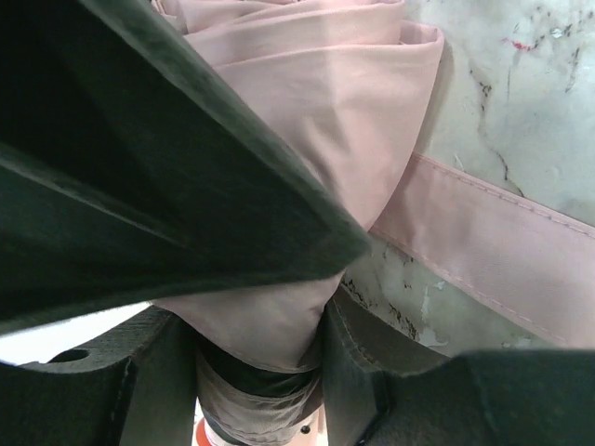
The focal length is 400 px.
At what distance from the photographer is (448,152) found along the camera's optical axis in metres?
0.110

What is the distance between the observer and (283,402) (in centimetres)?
11.7

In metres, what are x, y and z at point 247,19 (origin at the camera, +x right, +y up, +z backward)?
(-0.012, 0.047, -0.093)

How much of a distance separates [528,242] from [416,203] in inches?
1.24

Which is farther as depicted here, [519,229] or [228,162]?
[519,229]

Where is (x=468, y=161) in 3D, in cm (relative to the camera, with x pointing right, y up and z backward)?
(4.4, 1.6, -10.7)

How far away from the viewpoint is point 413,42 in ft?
0.353

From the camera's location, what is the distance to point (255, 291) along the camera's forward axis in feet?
0.318

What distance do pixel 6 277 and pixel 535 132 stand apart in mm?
109

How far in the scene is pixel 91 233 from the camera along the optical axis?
6.2 cm

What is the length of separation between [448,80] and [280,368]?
0.088 meters

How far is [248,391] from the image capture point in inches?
4.42

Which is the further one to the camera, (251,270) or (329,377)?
(329,377)

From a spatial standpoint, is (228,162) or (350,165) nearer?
(228,162)

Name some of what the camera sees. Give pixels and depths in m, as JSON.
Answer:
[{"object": "pink strap", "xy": [535, 269], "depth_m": 0.101}, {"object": "pink fabric", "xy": [330, 112], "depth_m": 0.091}]

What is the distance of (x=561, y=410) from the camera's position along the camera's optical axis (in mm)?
32

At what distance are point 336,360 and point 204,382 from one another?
0.043 meters

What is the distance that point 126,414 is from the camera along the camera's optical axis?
0.067m
